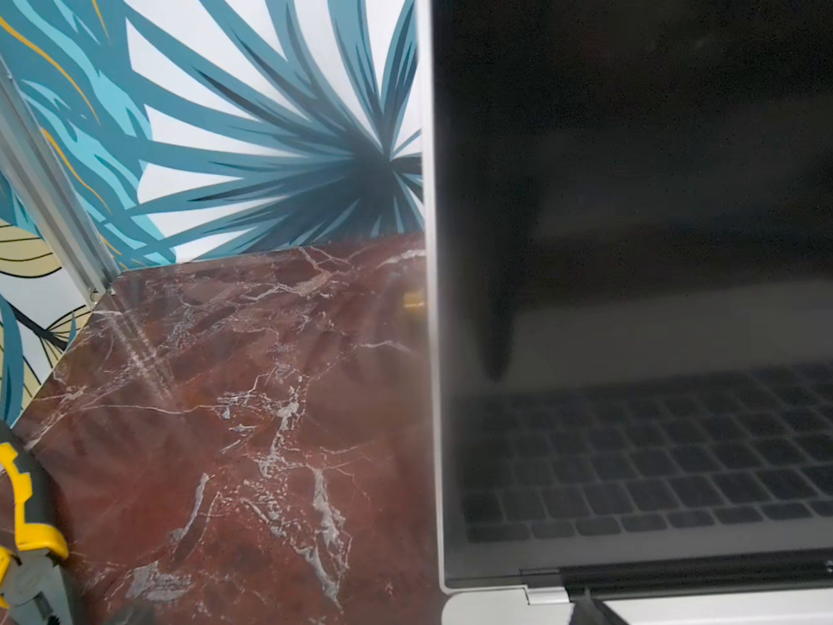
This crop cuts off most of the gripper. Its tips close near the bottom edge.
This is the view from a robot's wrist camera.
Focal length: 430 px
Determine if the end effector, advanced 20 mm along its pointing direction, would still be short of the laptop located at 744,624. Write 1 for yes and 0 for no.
1
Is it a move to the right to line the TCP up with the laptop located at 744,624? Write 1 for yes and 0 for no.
1
